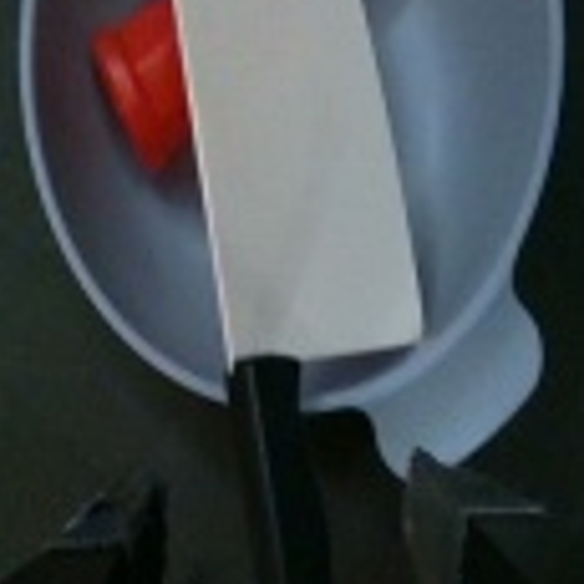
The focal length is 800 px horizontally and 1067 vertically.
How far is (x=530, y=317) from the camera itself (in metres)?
0.257

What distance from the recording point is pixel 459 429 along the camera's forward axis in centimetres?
25.0

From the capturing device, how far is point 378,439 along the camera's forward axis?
9.79 inches

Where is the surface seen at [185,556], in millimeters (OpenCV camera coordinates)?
(-33, 62, 244)

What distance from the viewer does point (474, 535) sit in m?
0.113

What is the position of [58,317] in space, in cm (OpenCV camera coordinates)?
(-7.1, 0.6, 23.8)

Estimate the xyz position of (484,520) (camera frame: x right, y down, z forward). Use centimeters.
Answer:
(2.7, 2.5, 11.3)

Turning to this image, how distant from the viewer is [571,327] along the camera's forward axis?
0.847ft

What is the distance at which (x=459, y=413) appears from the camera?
0.251 metres

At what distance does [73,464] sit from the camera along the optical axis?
237 millimetres

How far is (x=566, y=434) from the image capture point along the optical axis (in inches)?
10.07

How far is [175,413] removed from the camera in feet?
0.798
